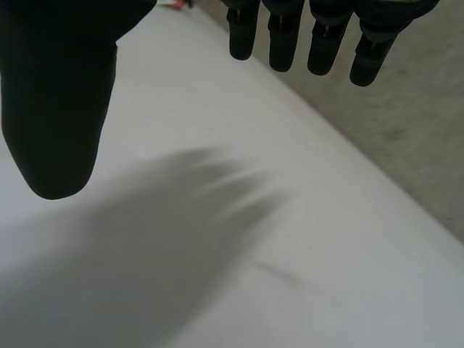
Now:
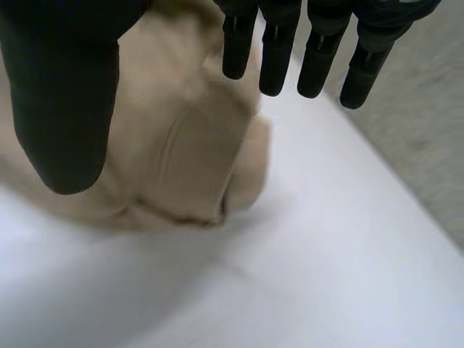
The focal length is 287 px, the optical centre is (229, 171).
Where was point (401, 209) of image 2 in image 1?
[390, 198]
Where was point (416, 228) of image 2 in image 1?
[407, 214]
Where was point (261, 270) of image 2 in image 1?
[304, 271]
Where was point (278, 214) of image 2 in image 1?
[300, 211]
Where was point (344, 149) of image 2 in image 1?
[329, 146]
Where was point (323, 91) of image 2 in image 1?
[295, 94]
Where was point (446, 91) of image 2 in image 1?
[411, 83]
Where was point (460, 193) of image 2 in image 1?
[437, 176]
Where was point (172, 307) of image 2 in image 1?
[233, 329]
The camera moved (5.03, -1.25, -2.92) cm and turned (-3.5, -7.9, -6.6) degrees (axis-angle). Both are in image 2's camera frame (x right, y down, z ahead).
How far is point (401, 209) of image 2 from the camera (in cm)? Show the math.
Match in image 1: (390, 198)
Lens distortion: small
Corrected for the turn = (390, 198) rotated by (3.5, 7.9, 6.6) degrees = (442, 204)
Disparity in x = 442 - 401 = 41 px
Pixels from centre = 442 - 229 = 213 px
Depth = (focal length * move right - pixels from centre * move ahead) / disparity = (287 * 5.03 - 213 * (-2.92)) / 41 = (1443.61 - (-621.96)) / 41 = 2065.57 / 41 = 50.4 cm
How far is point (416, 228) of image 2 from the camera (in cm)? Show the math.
Match in image 1: (407, 214)
Lens distortion: small
Corrected for the turn = (407, 214) rotated by (3.5, 7.9, 6.6) degrees = (459, 224)
Disparity in x = 459 - 416 = 43 px
Pixels from centre = 459 - 229 = 230 px
Depth = (focal length * move right - pixels from centre * move ahead) / disparity = (287 * 5.03 - 230 * (-2.92)) / 43 = (1443.61 - (-671.6)) / 43 = 2115.21 / 43 = 49.2 cm
